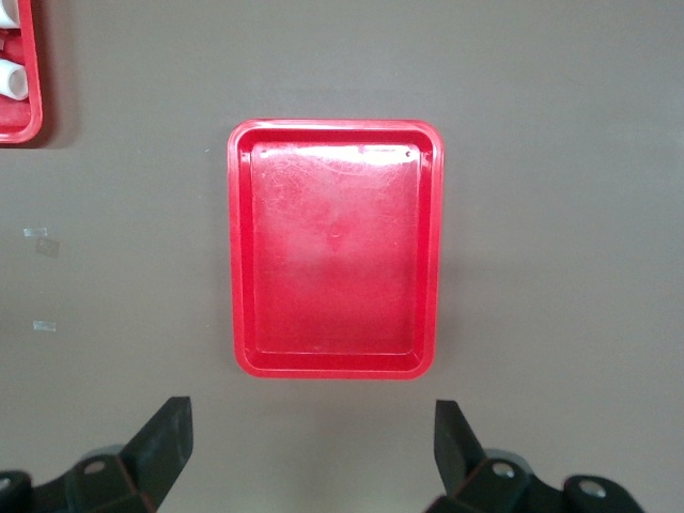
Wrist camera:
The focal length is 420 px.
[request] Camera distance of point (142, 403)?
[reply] 59.2cm
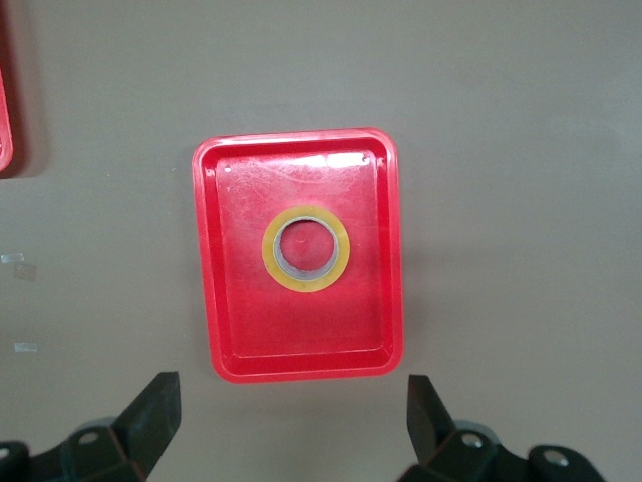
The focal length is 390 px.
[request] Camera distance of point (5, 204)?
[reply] 53.1cm
